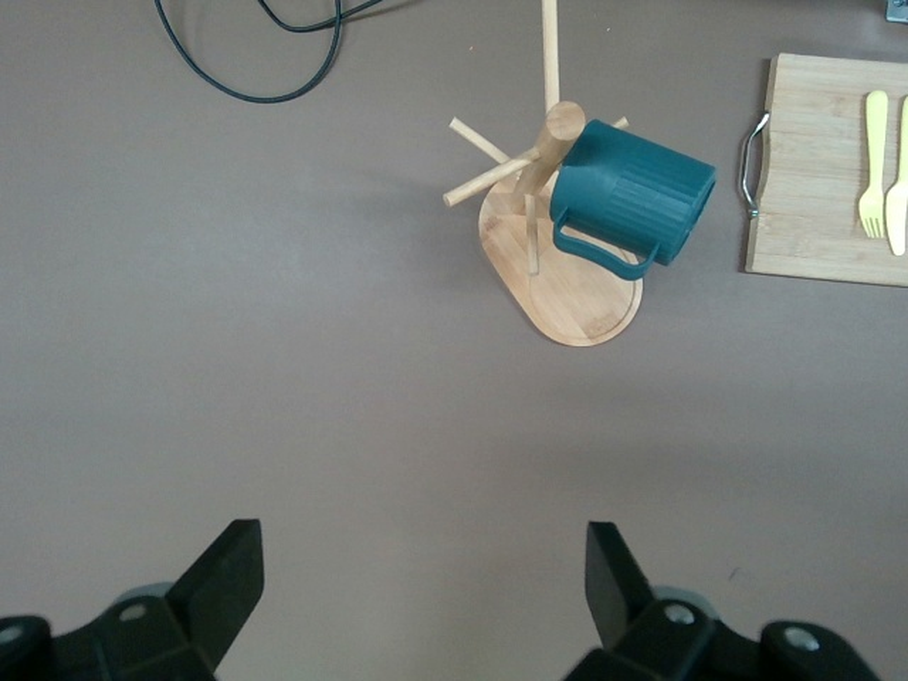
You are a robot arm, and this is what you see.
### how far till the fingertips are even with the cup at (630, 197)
About 224mm.

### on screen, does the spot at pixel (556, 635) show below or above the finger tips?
Below.

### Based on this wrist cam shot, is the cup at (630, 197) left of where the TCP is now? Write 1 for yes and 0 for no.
0

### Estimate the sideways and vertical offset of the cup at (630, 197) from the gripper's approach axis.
127mm to the right / 145mm up.

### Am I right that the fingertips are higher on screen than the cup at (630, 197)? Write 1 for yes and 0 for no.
0.

